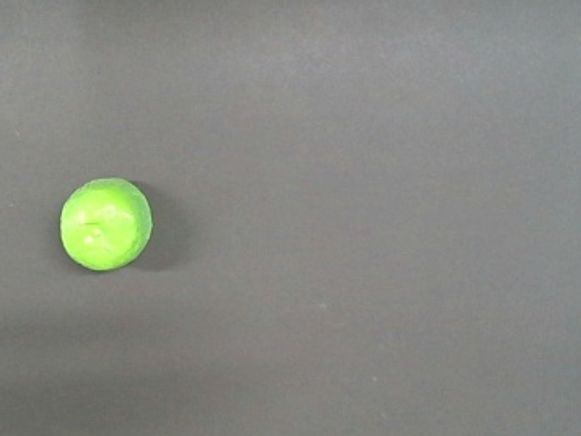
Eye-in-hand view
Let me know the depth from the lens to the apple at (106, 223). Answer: The camera is 19.1 in from the apple at (106, 223).
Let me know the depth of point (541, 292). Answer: The camera is 23.2 in from point (541, 292).
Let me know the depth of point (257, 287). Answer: The camera is 22.2 in from point (257, 287).
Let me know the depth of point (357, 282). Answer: The camera is 22.5 in from point (357, 282).
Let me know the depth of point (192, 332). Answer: The camera is 22.1 in from point (192, 332).
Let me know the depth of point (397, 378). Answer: The camera is 23.1 in from point (397, 378).
